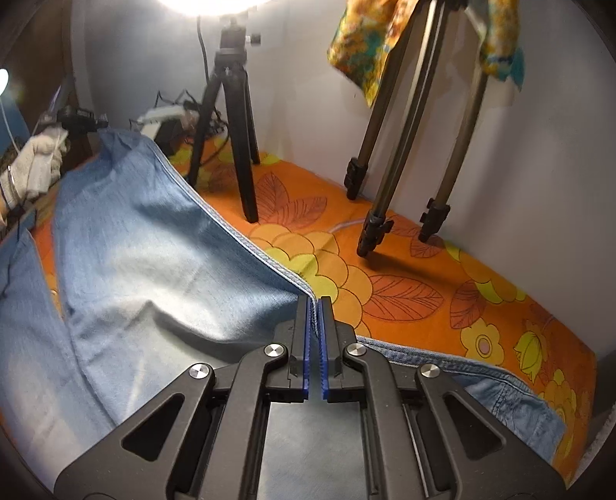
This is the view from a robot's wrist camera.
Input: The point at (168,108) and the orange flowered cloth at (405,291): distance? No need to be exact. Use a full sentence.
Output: The distance separating the point at (168,108) and the orange flowered cloth at (405,291) is roughly 47 cm.
